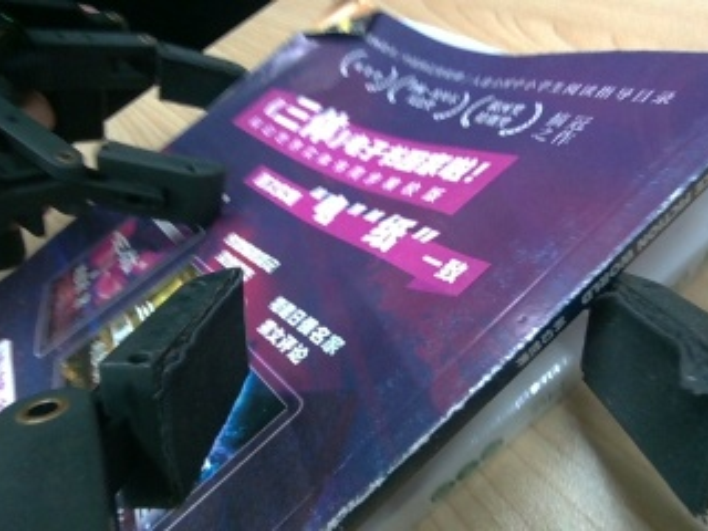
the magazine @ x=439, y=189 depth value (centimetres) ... 14
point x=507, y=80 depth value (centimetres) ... 16
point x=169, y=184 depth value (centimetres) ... 16
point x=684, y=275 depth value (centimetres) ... 11
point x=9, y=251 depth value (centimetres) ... 22
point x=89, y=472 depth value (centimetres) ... 5
